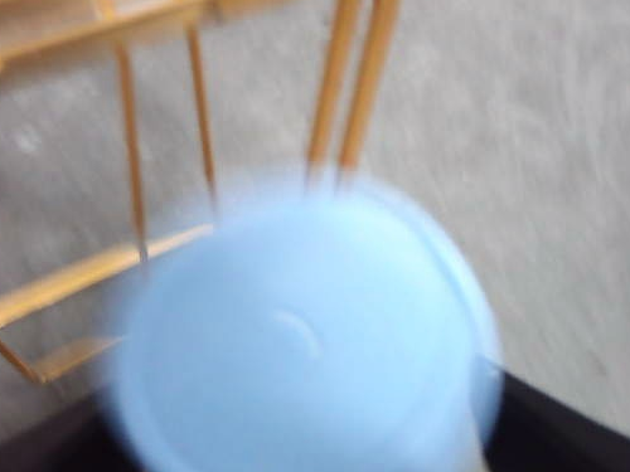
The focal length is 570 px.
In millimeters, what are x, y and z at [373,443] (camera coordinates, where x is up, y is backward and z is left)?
(-29, -78, -8)

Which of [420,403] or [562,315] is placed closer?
[420,403]

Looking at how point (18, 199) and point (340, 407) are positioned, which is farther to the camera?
point (18, 199)

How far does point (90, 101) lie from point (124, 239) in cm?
8.9

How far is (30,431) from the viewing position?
0.10m

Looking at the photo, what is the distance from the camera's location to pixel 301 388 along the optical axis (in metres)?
0.08

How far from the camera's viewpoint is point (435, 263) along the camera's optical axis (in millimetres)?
95

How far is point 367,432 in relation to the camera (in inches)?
3.11

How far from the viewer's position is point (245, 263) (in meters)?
0.09

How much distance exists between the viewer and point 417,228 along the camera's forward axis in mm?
98

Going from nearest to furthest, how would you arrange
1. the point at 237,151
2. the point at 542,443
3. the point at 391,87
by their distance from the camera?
the point at 542,443
the point at 237,151
the point at 391,87

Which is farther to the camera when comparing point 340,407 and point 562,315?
point 562,315

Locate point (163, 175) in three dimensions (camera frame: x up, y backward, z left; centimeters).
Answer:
(2.9, -28.1, 7.4)

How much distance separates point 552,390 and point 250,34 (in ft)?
0.83

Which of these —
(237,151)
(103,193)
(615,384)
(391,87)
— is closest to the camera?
(615,384)

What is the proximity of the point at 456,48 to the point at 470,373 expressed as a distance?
1.010 ft

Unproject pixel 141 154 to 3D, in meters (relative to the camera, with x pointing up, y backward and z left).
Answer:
(0.041, -0.287, 0.086)

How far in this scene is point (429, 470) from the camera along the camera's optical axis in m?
0.08

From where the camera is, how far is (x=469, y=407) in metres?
0.08

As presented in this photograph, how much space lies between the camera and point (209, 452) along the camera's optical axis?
7.7 centimetres

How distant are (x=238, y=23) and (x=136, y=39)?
0.815 feet

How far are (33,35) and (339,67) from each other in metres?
0.08

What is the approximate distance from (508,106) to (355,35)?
10.7 cm
